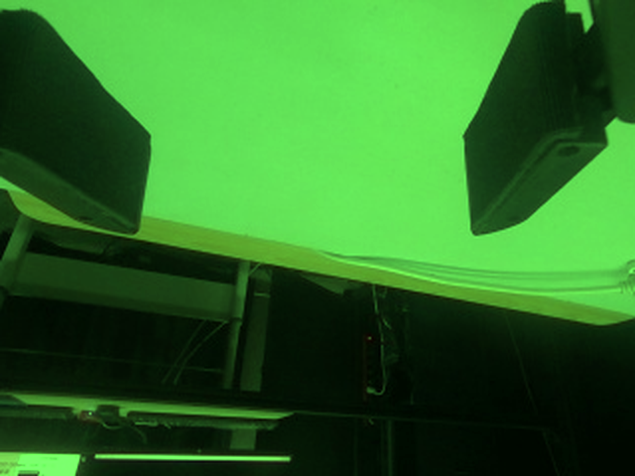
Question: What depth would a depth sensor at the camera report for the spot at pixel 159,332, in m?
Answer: 2.10

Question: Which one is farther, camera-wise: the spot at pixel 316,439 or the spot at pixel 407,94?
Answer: spot at pixel 316,439

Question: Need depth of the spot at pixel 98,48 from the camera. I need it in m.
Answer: 0.23

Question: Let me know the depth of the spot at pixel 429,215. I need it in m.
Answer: 0.35

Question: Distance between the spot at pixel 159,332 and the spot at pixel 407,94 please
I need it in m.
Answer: 2.09

